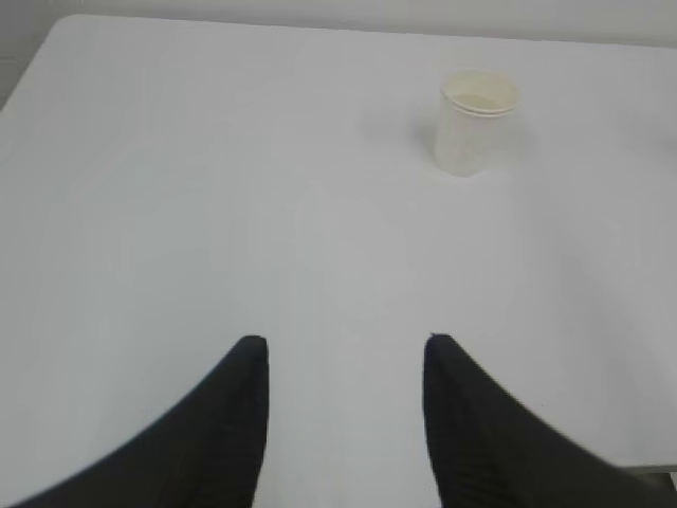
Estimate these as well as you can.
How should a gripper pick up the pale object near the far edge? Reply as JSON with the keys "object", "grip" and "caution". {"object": "white cup", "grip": "close the fingers gently on opposite sides of its body", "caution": "do not squeeze hard, as it could be crushed or tipped over"}
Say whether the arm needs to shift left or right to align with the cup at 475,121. right
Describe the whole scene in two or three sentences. A single off-white cup stands upright near the far edge of a plain white surface, to the right of centre. The rest of the surface is empty. Two dark gripper fingers reach in from the bottom of the photo.
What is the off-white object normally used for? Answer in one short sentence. It is normally used for holding a drink.
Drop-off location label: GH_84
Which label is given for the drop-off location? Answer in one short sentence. The drop-off location label is GH_84.
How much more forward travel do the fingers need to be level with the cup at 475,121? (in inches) 15.1
